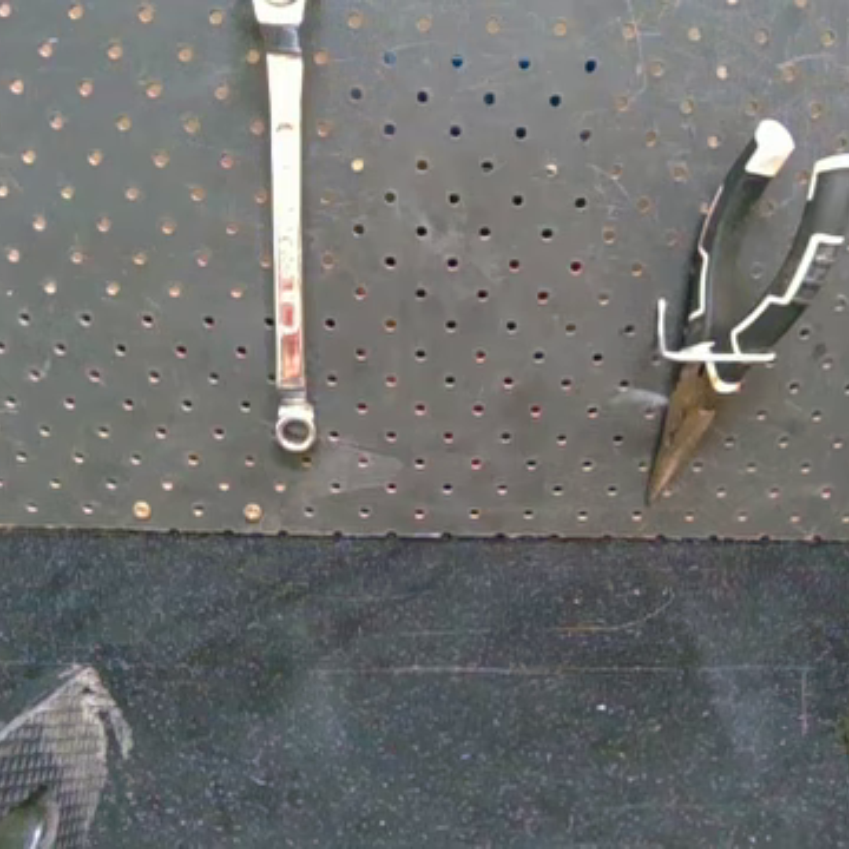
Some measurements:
in-plane offset from the gripper's centerline to the wrench at (x=286, y=225):
83 millimetres left; 10 millimetres up
the wrench at (x=286, y=225) along-axis offset from the gripper tips:
233 millimetres
